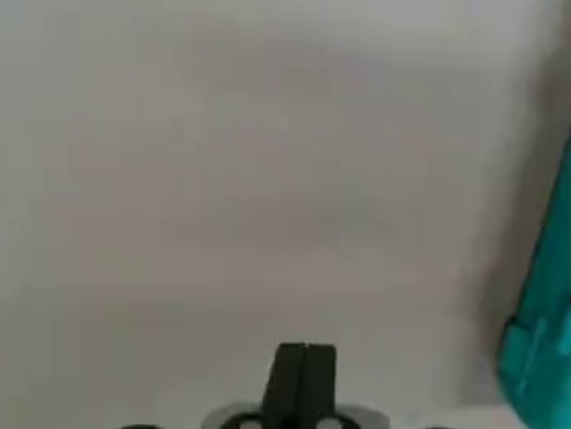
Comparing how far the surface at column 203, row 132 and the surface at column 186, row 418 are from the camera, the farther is the surface at column 186, row 418.
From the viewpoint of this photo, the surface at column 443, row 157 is 38.5 centimeters away.
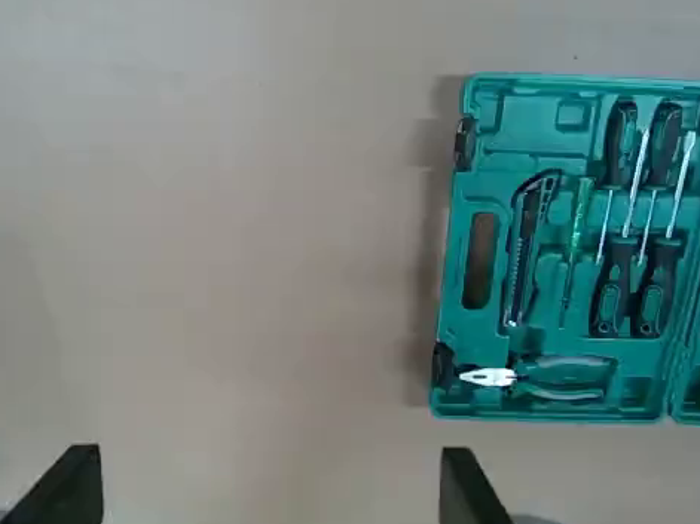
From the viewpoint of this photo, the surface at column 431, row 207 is 59.5 centimeters away.
